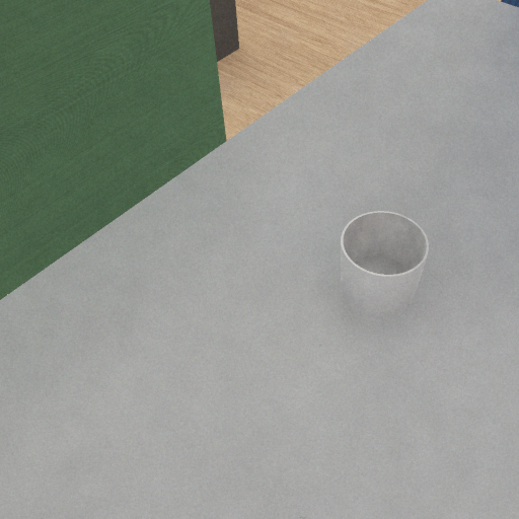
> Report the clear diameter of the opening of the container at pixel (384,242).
about 4 centimeters
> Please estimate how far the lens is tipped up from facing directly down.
about 40 deg
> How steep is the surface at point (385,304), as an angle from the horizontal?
about 86 deg
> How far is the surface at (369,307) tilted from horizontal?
about 86 deg
